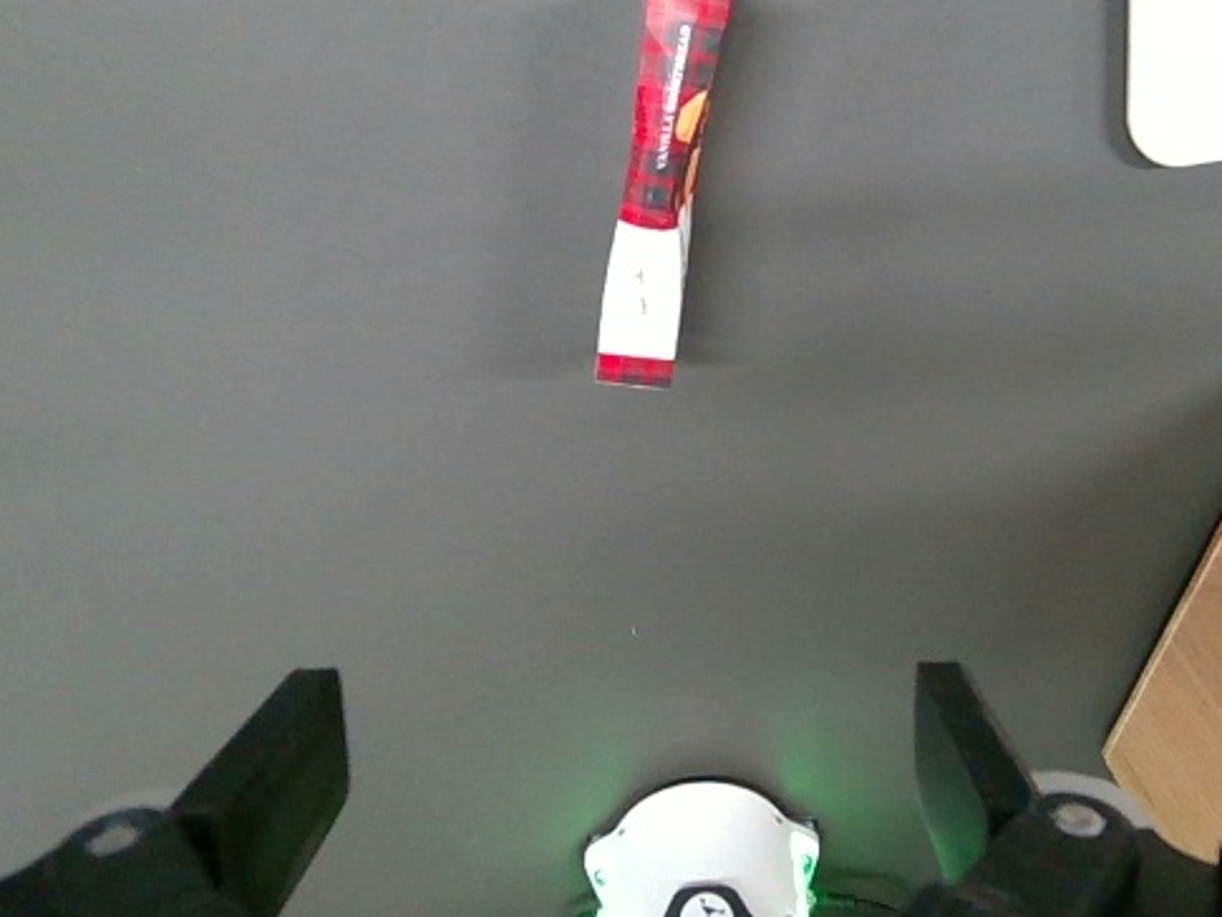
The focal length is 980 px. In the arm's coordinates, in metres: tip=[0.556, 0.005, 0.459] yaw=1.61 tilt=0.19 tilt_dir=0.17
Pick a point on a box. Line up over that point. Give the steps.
Box: at (661, 175)
Spot straight below the gripper: (646, 223)
Offset right in the picture ≈ 0.008 m
Offset up in the picture ≈ 0.023 m
Picture right, in the arm's axes = (cos(yaw), sin(yaw)) = (cos(1.61), sin(1.61)) = (-0.039, 0.999)
Picture up, in the arm's axes = (-sin(yaw), cos(yaw)) = (-0.999, -0.039)
Move = offset right × picture right + offset up × picture up = 0.008 × (-0.039, 0.999) + 0.023 × (-0.999, -0.039) = (-0.023, 0.007) m
New position = tip + move = (0.556, 0.005) + (-0.023, 0.007) = (0.533, 0.012) m
Length of the move = √((-0.023)² + 0.007²) = 0.024 m
Already lined up (within 0.02 m)? 0.024 ≥ 0.02, so no
